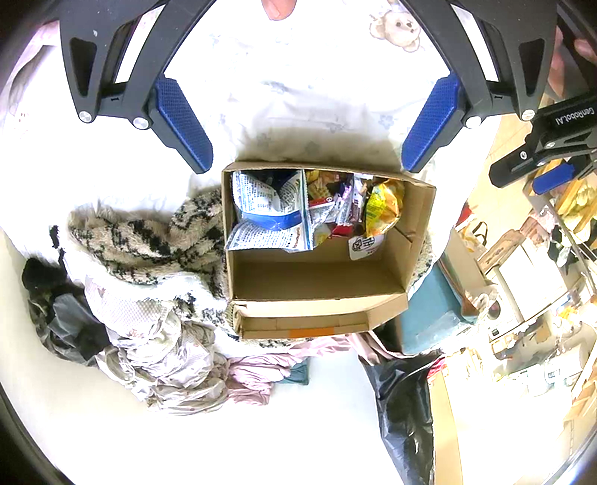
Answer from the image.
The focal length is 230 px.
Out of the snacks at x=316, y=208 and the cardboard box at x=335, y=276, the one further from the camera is the cardboard box.
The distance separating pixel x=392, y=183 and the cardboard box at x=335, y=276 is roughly 17.7 centimetres.
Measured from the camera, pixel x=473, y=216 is 111.0 centimetres away.
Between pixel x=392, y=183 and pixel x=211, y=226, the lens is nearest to pixel x=392, y=183.
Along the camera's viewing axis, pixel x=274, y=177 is 27.6 centimetres out.
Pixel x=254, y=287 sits 33.3 centimetres from the camera.
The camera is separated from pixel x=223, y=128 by 26.2 centimetres.
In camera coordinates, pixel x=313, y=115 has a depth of 26.8 centimetres.
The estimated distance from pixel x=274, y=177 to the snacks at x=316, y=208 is 7.2 centimetres.
